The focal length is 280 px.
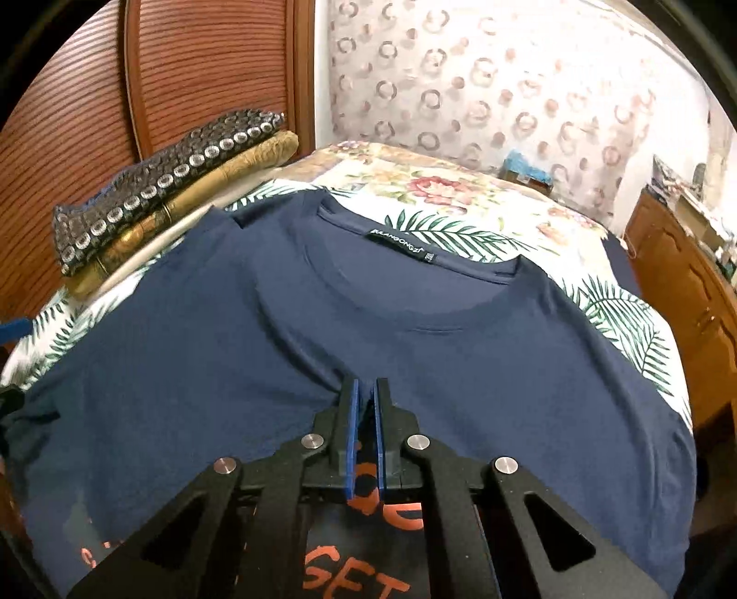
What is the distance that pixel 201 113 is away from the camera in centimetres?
61.0

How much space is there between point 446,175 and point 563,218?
49.2 cm

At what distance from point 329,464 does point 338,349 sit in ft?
0.204

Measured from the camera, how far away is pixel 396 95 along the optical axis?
1475 mm

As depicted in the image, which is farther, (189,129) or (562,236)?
(562,236)

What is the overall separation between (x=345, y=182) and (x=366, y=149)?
1.425ft

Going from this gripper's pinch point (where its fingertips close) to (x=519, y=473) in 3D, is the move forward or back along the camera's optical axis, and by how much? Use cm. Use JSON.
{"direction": "back", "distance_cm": 7.4}

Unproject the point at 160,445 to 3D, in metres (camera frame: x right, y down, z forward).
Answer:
(-0.085, 0.053, 0.088)

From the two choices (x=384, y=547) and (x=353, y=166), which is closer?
(x=384, y=547)

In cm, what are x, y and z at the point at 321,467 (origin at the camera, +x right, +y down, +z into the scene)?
(-1.2, 3.8, 6.6)

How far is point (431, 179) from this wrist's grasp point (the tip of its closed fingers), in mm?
1003

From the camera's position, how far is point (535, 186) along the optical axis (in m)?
1.317

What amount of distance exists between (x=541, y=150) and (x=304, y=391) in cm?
192.6

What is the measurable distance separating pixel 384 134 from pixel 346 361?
6.676 feet

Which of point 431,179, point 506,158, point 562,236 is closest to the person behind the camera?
point 562,236

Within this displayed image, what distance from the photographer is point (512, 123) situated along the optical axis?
130.5 cm

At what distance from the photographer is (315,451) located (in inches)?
2.73

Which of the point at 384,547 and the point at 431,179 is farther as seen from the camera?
the point at 431,179

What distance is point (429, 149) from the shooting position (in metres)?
1.654

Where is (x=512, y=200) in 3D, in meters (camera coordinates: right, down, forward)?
(0.539, -0.437, 0.925)

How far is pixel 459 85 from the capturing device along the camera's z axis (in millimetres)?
1272

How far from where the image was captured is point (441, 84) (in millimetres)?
1317

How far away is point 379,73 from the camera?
4.605ft

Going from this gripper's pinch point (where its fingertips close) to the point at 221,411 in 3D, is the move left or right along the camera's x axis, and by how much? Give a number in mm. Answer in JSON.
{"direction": "left", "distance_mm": 61}

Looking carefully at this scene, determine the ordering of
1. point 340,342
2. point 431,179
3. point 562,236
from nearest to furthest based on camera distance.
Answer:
point 340,342, point 562,236, point 431,179

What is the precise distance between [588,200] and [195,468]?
2.068m

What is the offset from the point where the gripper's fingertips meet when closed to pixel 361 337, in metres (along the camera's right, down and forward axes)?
(-0.004, -0.028, 0.002)
